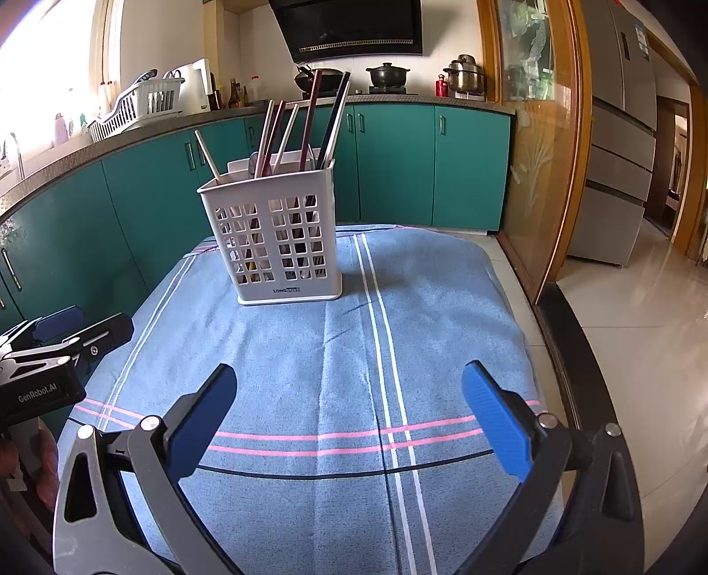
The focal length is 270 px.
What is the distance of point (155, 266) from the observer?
667mm

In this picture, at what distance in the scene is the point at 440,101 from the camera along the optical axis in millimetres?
1086

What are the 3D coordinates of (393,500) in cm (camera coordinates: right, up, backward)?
(3.0, -15.1, -14.8)

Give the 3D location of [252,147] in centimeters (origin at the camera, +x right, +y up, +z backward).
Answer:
(-45.9, 66.0, -110.4)

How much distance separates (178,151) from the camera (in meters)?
0.677

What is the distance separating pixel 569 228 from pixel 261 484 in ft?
4.452

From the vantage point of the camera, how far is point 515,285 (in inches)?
44.23

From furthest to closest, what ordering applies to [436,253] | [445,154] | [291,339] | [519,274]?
[445,154] > [519,274] > [436,253] > [291,339]

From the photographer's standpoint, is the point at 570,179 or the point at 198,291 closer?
the point at 198,291

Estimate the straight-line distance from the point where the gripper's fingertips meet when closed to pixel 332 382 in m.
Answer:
0.123

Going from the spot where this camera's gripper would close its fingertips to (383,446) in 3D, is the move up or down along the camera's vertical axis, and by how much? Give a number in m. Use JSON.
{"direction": "down", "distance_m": 0.087}

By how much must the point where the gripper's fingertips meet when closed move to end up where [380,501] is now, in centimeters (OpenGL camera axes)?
(2.0, -11.5, -1.9)

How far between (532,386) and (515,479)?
0.100 m

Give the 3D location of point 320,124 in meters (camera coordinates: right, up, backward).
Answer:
(-0.162, 0.891, -1.292)

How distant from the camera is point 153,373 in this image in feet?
0.802

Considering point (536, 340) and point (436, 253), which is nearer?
point (436, 253)

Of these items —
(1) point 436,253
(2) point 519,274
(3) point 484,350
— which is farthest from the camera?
(2) point 519,274

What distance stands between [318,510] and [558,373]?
3.135ft

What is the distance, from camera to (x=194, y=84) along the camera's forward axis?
712mm

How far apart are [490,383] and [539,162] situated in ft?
4.148

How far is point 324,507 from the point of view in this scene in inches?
5.76

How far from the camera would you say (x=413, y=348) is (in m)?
0.263

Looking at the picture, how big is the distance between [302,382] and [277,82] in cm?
211.5

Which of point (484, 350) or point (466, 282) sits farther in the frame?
point (466, 282)

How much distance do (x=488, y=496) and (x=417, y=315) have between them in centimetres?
20.6

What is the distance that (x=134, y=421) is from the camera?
189 millimetres

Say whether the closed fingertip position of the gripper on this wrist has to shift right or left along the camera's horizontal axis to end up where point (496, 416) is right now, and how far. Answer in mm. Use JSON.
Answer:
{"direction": "right", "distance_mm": 49}
